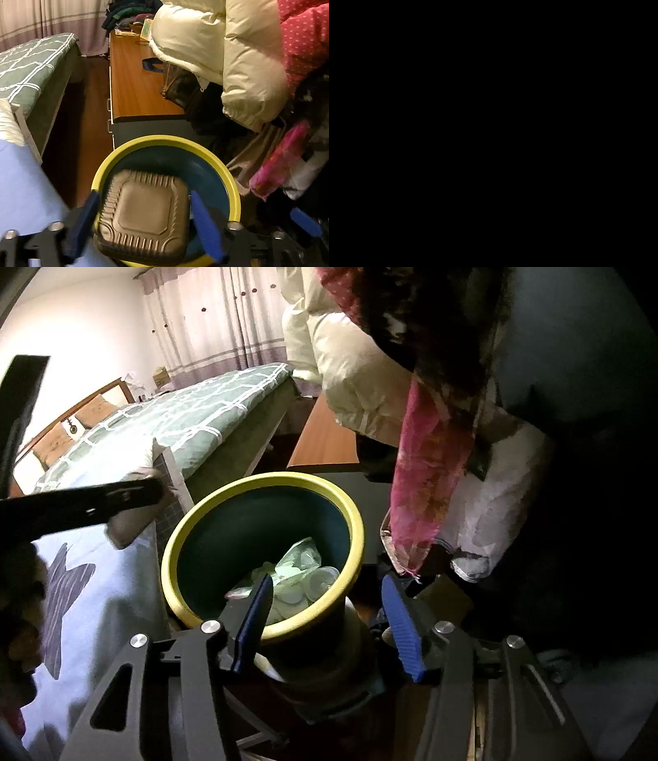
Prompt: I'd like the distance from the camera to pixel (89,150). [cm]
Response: Around 118.6 centimetres.

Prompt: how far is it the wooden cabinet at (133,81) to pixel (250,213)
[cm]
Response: Around 65.7 centimetres.

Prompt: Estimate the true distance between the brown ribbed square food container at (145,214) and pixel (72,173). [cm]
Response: Around 112.4 centimetres.

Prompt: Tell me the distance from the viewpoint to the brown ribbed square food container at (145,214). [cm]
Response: Around 9.4 centimetres.

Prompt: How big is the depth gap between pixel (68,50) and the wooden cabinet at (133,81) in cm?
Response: Around 53.6 centimetres.

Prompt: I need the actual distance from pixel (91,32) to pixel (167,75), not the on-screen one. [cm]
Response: Around 226.7 centimetres.

